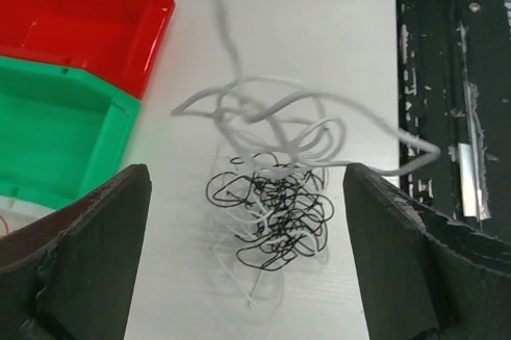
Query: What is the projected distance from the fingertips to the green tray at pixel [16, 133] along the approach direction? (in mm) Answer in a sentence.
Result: In the gripper's forward direction, the gap from the tips to the green tray at pixel [16, 133] measures 202 mm.
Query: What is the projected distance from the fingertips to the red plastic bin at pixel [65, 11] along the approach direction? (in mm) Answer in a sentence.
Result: In the gripper's forward direction, the gap from the tips to the red plastic bin at pixel [65, 11] measures 342 mm.
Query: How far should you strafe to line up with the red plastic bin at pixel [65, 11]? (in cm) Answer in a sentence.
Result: With respect to the gripper tips, the lateral displacement of the red plastic bin at pixel [65, 11] is 21.0 cm to the left.
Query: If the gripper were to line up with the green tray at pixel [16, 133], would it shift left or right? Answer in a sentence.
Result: With the gripper as reference, the green tray at pixel [16, 133] sits to the left.
